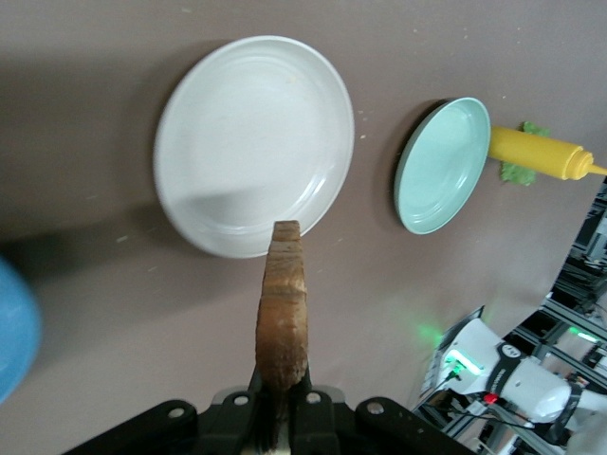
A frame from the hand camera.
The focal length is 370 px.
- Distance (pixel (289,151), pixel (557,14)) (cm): 54
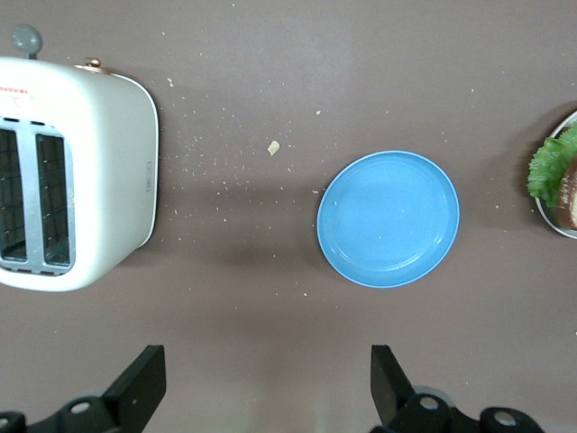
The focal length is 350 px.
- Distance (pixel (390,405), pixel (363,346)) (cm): 48
